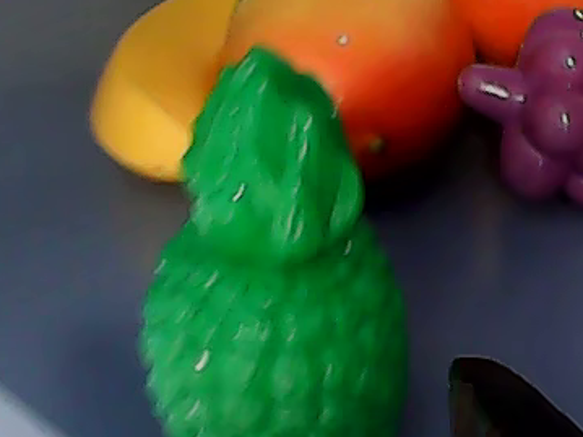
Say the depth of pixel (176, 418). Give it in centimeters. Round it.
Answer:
16 cm
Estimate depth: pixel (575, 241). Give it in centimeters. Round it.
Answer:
24 cm
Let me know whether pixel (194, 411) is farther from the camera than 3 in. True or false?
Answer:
True
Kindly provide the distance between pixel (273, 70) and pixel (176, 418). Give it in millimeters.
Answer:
55 mm
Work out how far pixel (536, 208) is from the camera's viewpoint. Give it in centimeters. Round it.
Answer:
26 cm
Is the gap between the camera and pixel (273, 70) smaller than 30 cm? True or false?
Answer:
True
